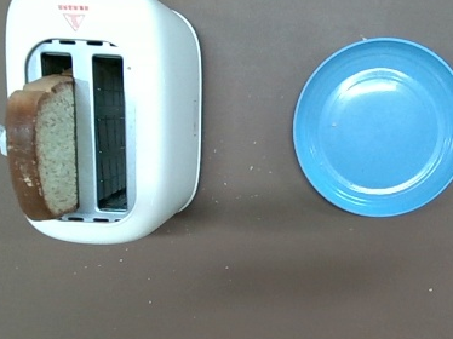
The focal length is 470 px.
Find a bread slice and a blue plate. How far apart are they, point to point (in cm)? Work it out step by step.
Bread slice: pixel (41, 110), depth: about 32.7 cm
Blue plate: pixel (383, 114), depth: about 53.4 cm
Gap across the image: about 28.0 cm
Depth gap = 53.4 - 32.7 = 20.7 cm
Distance = sqrt(gap across the image^2 + depth gap^2) = sqrt(28.0^2 + 20.7^2) = 34.8 cm
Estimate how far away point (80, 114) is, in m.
0.386
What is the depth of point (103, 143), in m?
0.413
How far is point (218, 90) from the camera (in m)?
0.534
